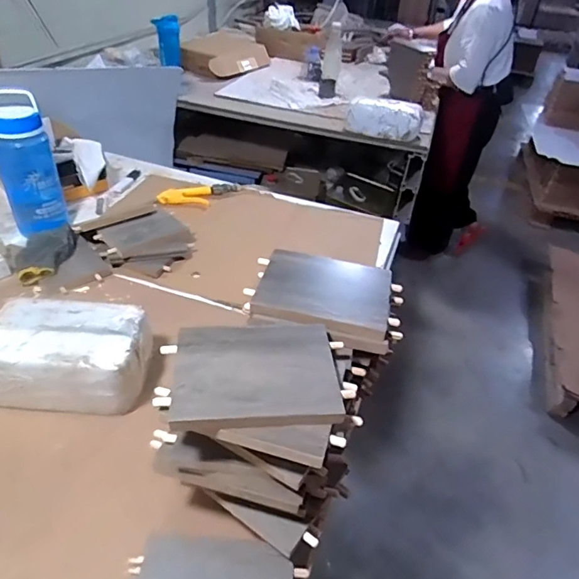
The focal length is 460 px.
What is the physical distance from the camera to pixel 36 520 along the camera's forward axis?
472 millimetres

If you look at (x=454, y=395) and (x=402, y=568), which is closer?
(x=402, y=568)

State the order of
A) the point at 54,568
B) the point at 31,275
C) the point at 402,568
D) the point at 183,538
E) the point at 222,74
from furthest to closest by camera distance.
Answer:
the point at 222,74, the point at 402,568, the point at 31,275, the point at 183,538, the point at 54,568

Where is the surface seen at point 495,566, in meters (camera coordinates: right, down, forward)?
(0.666, 0.895, 1.489)

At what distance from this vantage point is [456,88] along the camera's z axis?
2.035 m

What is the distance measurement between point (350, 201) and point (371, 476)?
1.046 meters

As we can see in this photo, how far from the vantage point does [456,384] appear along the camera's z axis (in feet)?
6.451

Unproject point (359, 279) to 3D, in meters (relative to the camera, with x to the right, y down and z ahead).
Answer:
(0.084, -0.012, 0.555)

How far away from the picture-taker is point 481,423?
1825 millimetres

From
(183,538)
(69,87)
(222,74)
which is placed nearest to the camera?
(183,538)

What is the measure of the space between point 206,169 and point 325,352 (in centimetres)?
175.9

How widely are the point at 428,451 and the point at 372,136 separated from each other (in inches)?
46.23

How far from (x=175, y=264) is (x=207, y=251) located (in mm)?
86

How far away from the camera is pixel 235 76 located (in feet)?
6.728

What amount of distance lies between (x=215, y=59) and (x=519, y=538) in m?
2.217

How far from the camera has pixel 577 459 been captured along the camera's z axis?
1767 mm

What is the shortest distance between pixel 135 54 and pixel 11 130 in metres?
1.199

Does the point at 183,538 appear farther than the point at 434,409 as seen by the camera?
No

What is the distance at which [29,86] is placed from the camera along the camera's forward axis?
153.7 centimetres

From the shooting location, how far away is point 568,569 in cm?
150.7

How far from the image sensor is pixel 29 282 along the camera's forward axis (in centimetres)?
83.5

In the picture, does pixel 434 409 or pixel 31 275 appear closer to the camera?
pixel 31 275

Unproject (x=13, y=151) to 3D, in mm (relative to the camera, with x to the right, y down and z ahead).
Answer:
(-533, -267, 889)
